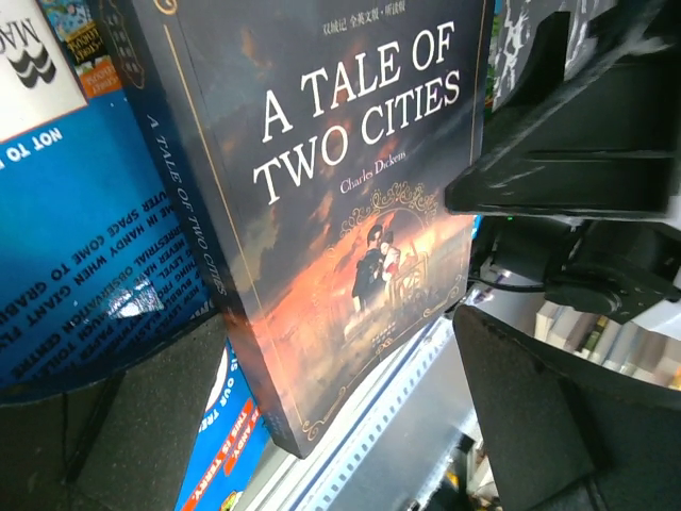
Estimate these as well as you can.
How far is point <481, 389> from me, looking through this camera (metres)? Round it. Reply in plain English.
From the viewpoint of this photo, point <481, 389> is 0.12 m away.
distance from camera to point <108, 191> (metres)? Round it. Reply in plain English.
The camera is separated from point <108, 191> by 0.10 m.
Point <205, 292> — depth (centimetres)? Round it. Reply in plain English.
Point <205, 292> appears at a camera distance of 14 cm.
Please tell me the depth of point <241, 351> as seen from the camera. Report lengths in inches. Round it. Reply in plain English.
Point <241, 351> lies at roughly 6 in from the camera.
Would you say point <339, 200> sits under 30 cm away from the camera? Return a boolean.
true
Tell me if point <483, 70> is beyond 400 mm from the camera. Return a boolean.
false
